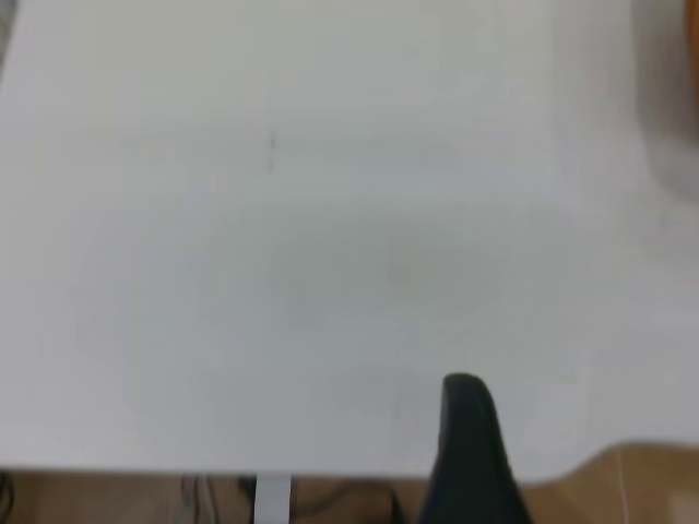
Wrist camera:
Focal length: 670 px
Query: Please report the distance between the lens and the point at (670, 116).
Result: 492 mm or so.
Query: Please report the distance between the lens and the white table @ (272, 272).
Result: 454 mm or so.
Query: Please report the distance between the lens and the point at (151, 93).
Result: 506 mm or so.
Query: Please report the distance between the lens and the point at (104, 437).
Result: 417 mm or so.
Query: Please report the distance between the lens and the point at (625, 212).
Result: 464 mm or so.
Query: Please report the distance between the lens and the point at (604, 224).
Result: 461 mm or so.
